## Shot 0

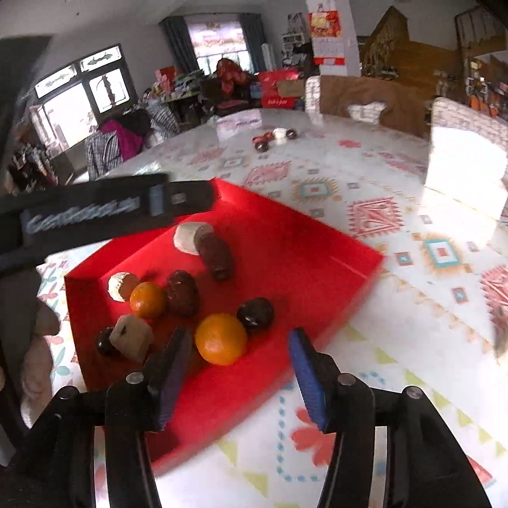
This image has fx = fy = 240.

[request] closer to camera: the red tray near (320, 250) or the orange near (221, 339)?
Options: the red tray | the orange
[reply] the orange
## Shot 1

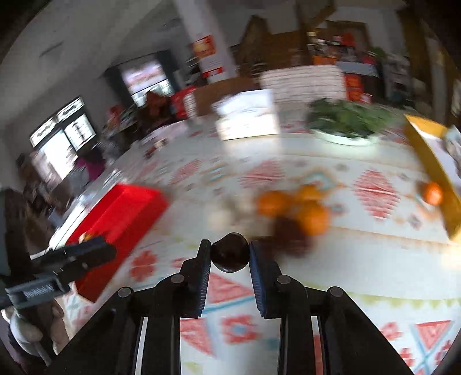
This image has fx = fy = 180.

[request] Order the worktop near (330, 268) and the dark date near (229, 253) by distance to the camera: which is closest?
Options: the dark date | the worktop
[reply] the dark date
